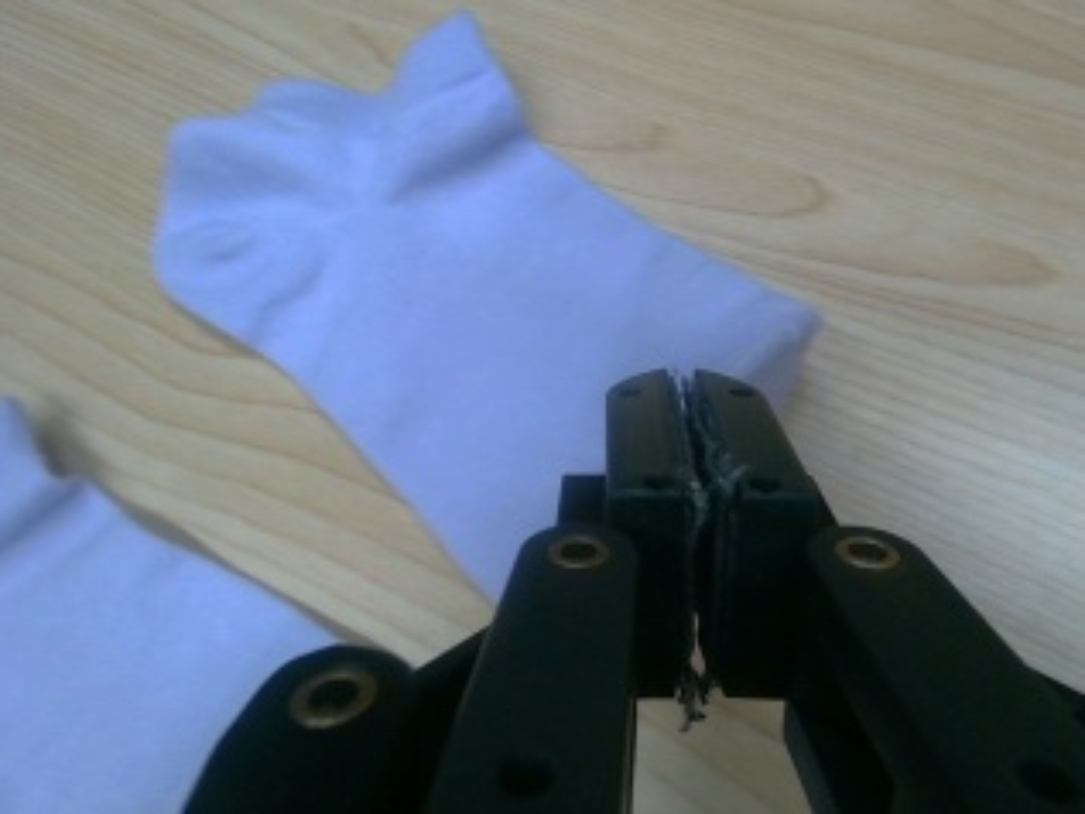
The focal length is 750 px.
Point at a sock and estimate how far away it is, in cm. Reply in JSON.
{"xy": [385, 241], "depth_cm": 17.7}
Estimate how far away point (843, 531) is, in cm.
7.5
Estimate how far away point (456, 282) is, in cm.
17.4
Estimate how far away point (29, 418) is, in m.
0.18
